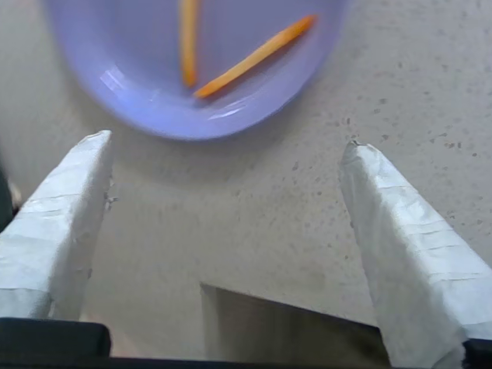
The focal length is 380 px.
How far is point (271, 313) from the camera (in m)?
0.324
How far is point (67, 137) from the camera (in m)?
0.318
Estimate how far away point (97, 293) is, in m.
0.402
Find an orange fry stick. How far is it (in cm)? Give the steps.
Location: (297, 29)
Opposite edges: (197, 96), (316, 15)
Size in the image = √((316 - 197)² + (96 - 15)²) = 144 px
Actual size ≈ 8.7 cm
Depth = focal length × actual size / size in the image = 380 × 8.7 / 144 = 23.0 cm
